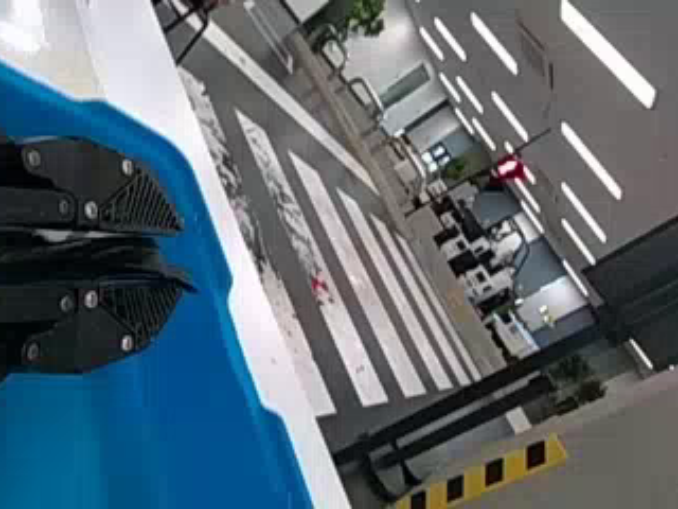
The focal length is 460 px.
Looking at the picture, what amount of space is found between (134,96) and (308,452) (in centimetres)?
40.5

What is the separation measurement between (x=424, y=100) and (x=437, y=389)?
4.890 metres

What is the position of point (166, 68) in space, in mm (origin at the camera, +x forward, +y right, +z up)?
(609, -233, 250)

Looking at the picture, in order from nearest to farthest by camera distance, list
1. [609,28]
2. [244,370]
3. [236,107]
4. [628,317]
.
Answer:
[244,370] → [628,317] → [236,107] → [609,28]

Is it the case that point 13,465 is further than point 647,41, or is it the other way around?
point 647,41

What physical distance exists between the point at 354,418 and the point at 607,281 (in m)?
1.376

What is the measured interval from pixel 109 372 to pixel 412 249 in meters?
6.671

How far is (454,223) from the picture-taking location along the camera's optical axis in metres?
7.635

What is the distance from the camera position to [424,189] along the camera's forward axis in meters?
7.317

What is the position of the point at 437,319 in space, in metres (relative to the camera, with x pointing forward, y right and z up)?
(5.672, 1.200, -0.792)

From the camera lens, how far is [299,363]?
2097mm

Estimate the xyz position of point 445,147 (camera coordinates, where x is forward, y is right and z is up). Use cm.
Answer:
(741.8, 170.9, 171.9)

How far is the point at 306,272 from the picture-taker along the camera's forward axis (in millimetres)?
2776

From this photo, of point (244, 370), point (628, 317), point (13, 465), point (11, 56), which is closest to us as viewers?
point (13, 465)

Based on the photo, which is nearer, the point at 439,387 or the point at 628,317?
the point at 628,317

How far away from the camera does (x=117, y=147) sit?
0.970 ft

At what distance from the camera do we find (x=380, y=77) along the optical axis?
23.637 feet

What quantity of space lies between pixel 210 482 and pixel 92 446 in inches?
2.58

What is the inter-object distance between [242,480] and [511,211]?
8088 mm

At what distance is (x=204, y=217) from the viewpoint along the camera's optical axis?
0.315 meters

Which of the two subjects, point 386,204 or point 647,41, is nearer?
point 647,41

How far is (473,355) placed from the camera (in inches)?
255.46

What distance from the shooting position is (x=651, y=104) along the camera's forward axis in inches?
150.77
